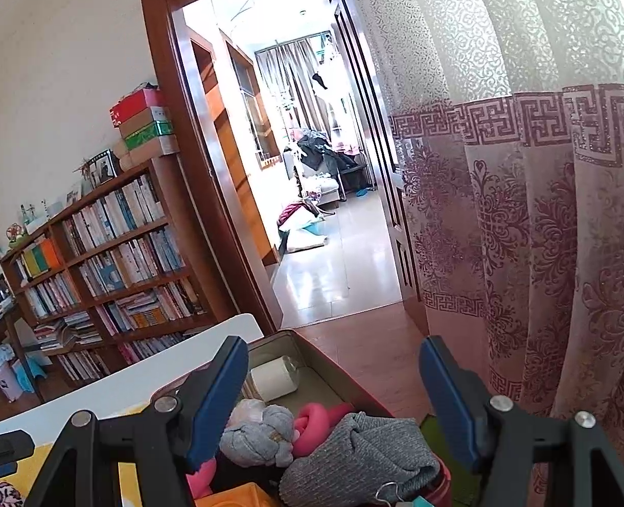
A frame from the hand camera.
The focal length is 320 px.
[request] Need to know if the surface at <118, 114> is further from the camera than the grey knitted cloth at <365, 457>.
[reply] yep
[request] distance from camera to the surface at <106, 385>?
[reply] approximately 43.3 centimeters
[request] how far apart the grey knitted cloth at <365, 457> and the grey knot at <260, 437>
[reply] approximately 7.5 centimeters
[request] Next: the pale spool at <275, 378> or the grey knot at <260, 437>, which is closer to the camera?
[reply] the grey knot
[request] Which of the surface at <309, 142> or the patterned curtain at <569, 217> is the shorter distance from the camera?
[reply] the patterned curtain at <569, 217>
